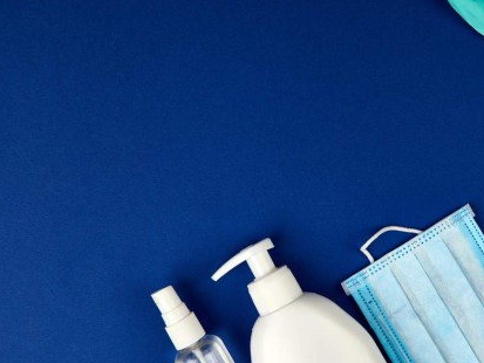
The pump nozzle located at (265, 278) and the spot at (56, 43) sit about 7.9 in from each other.
The camera sees the pump nozzle located at (265, 278) at a depth of 18.7 in.
Looking through the camera, the spot at (292, 43) is about 20.9 in away.
From the lens, the spot at (141, 209) is about 20.4 in away.
From the spot at (292, 43) to the spot at (141, 209) it is 5.5 in.
The spot at (336, 173) is at a depth of 20.8 in.
The spot at (56, 43) sits 20.5 in from the camera.
